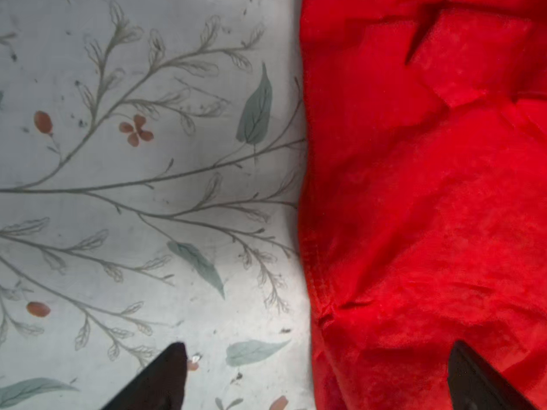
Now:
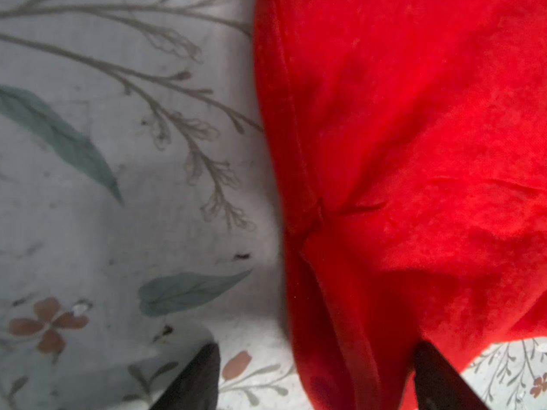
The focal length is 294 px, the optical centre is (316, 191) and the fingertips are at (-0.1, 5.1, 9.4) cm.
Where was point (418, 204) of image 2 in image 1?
[399, 300]
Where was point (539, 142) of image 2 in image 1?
[488, 257]
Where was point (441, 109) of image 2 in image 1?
[410, 242]
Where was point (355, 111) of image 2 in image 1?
[354, 246]
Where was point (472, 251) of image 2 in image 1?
[445, 334]
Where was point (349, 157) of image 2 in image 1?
[350, 275]
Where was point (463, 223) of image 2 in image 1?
[435, 314]
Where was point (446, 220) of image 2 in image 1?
[422, 311]
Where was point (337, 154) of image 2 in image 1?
[342, 274]
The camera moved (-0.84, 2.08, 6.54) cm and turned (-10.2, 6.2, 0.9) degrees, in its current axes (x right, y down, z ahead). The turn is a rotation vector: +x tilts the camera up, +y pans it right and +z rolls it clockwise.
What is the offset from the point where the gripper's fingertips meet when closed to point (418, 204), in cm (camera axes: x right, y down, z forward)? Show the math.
In image 1: (399, 300)
Lens distortion: small
Corrected for the turn = (399, 300) rotated by (10.2, -6.2, -0.9) degrees = (364, 241)
Disparity in x = 364 - 418 = -54 px
Pixels from centre = 364 - 316 = 48 px
Depth = (focal length × move right - pixels from centre × move ahead) / disparity = (294 × (-0.84) - 48 × 6.54) / (-54) = (-246.96 - 313.92) / (-54) = -560.88 / (-54) = 10.4 cm
Right of the camera = (x - centre x) × depth / focal length = (418 - 316) × 10.4 / 294 = 3.6 cm
Down from the camera = (y - centre y) × depth / focal length = (204 - 191) × 10.4 / 294 = 0.5 cm
Offset = (right, down, depth) - fingertips = (3.6, 0.5, 10.4) - (-0.1, 5.1, 9.4) = (3.7, -4.6, 1.0) cm
Would the fingertips close on that exact spot? no
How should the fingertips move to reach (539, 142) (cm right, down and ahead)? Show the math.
In image 1: (488, 257)
Lens distortion: small
Corrected for the turn = (488, 257) rotated by (10.2, -6.2, -0.9) degrees = (445, 199)
Disparity in x = 445 - 539 = -94 px
Pixels from centre = 445 - 316 = 129 px
Depth = (focal length × move right - pixels from centre × move ahead) / disparity = (294 × (-0.84) - 129 × 6.54) / (-94) = (-246.96 - 843.66) / (-94) = -1090.62 / (-94) = 11.6 cm
Right of the camera ≈ 8.9 cm
Down from the camera ≈ -1.8 cm
Offset = (right, down, depth) - fingertips = (8.9, -1.8, 11.6) - (-0.1, 5.1, 9.4) = (9.0, -6.9, 2.2) cm
Would the fingertips close on that exact spot? no
